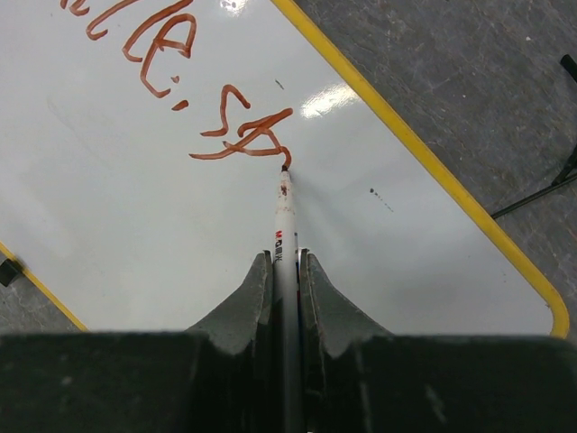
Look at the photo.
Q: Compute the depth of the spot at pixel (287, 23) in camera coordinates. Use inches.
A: around 6.4 in
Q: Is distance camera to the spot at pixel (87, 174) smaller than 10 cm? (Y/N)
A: N
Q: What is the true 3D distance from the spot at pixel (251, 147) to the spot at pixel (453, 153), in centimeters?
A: around 25.8 cm
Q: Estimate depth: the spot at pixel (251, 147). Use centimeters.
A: around 19.1 cm
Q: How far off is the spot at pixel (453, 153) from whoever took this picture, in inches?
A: around 14.8 in
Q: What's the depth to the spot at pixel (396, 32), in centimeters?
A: around 37.8 cm
